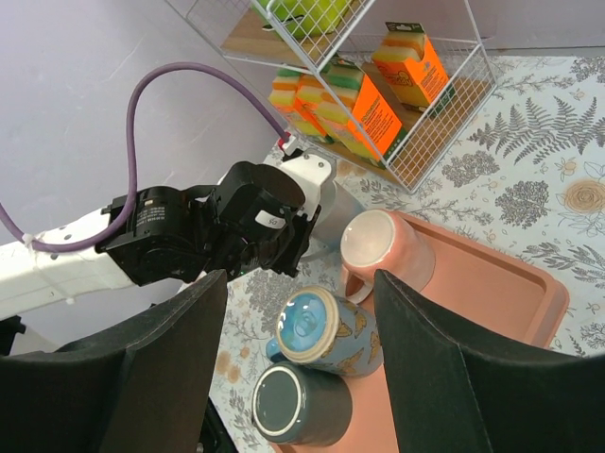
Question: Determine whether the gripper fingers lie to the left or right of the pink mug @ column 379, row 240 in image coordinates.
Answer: Left.

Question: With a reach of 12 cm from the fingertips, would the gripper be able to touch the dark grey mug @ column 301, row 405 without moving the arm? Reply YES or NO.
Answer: NO.

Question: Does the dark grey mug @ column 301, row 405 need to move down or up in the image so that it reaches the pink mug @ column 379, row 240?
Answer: Up.

